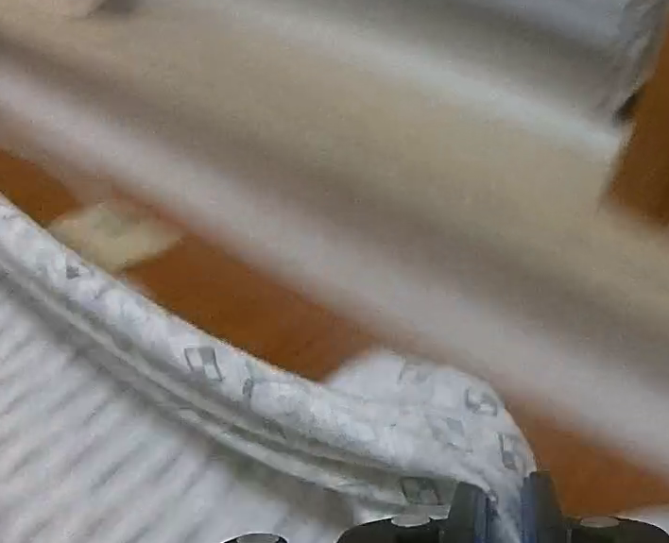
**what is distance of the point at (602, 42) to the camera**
~342 mm

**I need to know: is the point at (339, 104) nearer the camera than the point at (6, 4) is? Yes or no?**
Yes

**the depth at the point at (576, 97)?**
~384 mm

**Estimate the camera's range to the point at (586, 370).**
~319 mm

